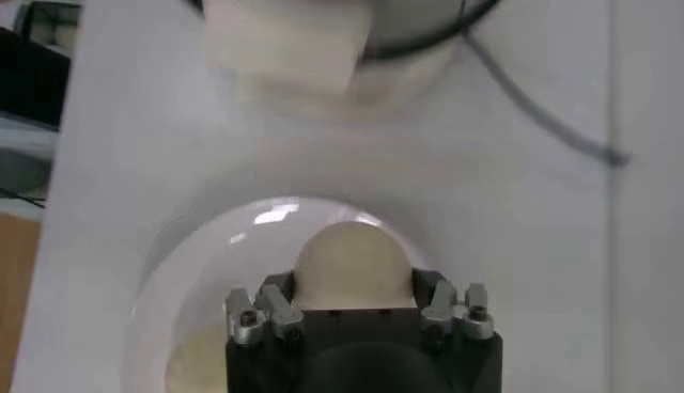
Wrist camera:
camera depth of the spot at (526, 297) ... 0.374 metres
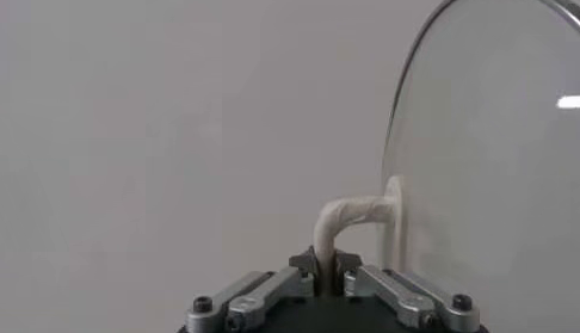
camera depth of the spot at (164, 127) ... 0.554 metres
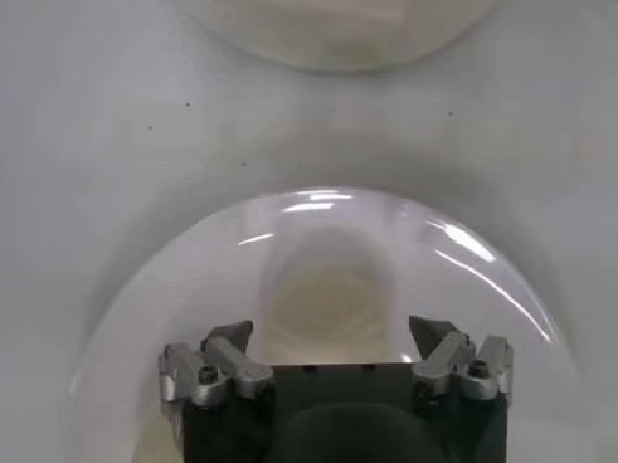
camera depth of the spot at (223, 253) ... 0.263 metres
